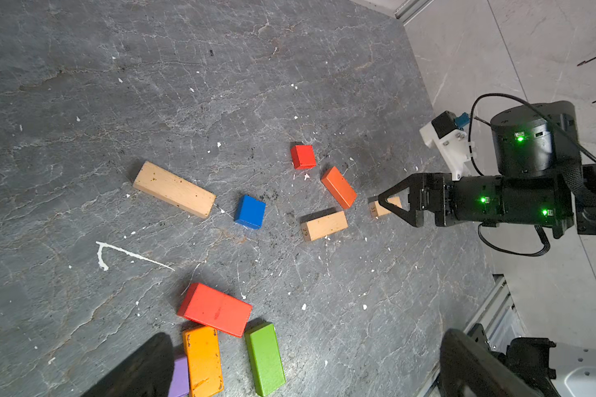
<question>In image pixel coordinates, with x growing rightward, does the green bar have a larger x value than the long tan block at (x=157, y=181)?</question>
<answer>yes</answer>
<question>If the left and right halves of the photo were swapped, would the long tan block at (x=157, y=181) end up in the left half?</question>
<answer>no</answer>
